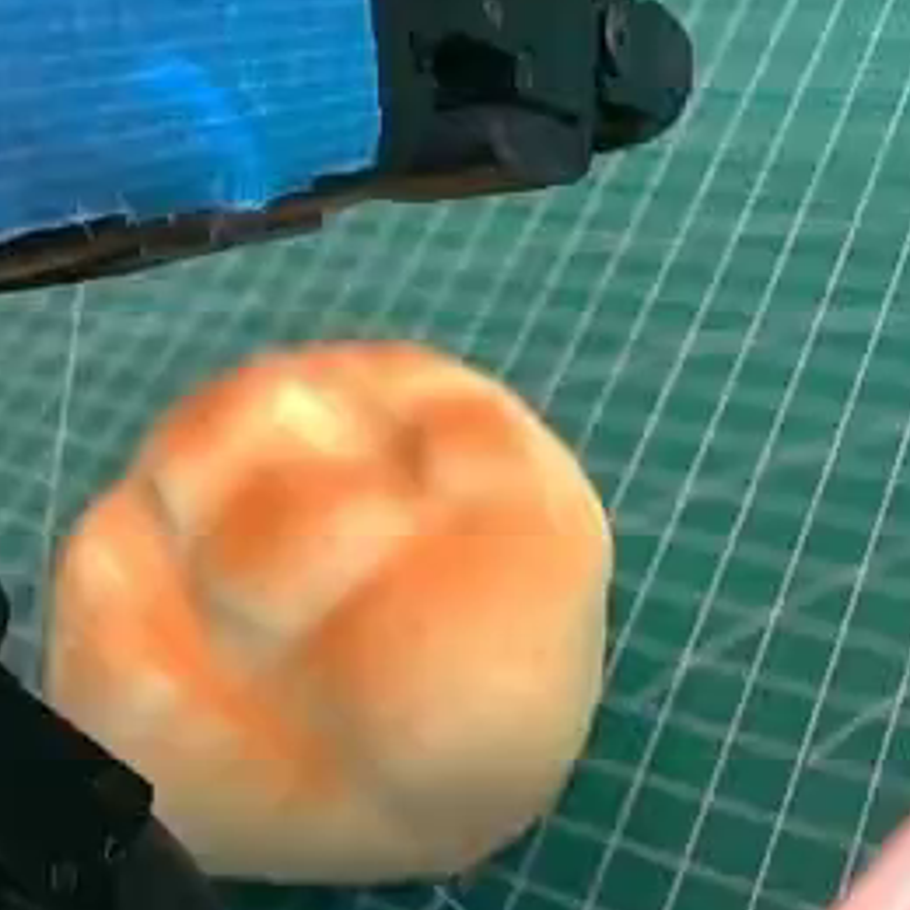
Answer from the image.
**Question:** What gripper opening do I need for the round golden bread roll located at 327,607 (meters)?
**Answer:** The width of the round golden bread roll located at 327,607 is 0.075 meters.

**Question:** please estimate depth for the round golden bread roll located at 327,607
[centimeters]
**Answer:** The depth of the round golden bread roll located at 327,607 is 16.6 centimeters.

